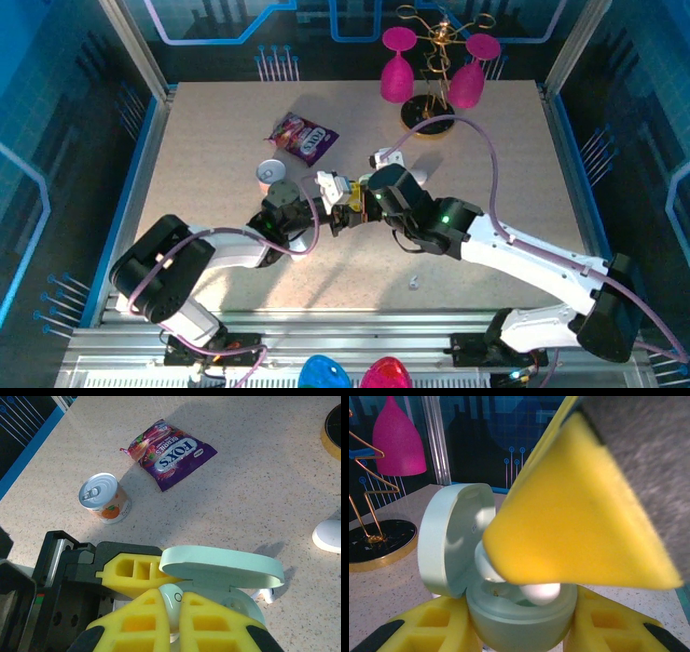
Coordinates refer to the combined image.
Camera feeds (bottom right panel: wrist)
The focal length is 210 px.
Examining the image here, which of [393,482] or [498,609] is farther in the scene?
[393,482]

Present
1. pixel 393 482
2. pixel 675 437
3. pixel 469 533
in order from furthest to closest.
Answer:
pixel 393 482 → pixel 469 533 → pixel 675 437

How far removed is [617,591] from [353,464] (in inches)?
25.07

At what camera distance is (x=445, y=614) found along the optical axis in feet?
0.217

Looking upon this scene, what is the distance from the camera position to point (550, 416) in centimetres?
58.0

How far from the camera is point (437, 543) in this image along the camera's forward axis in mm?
56

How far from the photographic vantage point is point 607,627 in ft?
0.224

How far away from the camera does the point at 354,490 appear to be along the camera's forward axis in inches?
20.09

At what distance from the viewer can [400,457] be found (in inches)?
13.76

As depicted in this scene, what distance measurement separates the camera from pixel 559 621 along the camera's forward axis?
0.201ft

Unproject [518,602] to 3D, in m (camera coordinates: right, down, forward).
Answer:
(0.000, 0.024, 0.063)

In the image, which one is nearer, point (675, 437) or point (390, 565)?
point (675, 437)

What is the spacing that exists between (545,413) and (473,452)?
277 millimetres

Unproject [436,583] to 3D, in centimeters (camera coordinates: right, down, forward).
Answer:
(-2.4, 1.7, 5.9)

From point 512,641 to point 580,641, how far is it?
0.065 feet

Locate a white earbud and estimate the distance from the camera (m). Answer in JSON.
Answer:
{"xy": [539, 593], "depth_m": 0.063}

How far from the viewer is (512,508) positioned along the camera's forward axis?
38mm

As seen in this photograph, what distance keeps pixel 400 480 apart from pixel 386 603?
0.451 m
